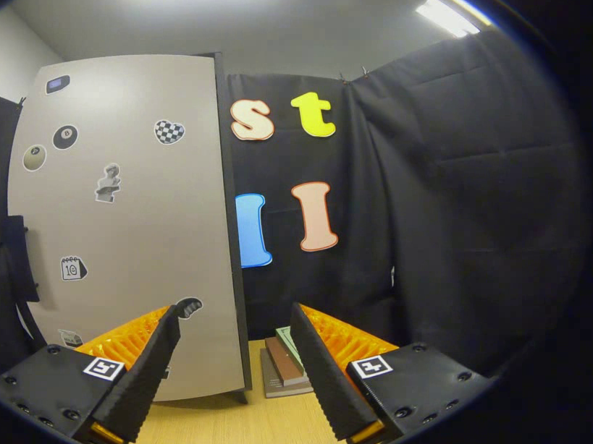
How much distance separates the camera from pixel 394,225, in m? The depth is 0.887 metres.
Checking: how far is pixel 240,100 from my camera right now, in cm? Pixel 240,100 sits about 86.8 centimetres away.
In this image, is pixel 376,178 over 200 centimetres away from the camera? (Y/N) N.
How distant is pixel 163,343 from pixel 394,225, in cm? Around 92.3 centimetres, point to point.
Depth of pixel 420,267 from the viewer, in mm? Roughly 796 millimetres from the viewpoint.
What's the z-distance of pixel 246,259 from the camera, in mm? That's 827 millimetres.
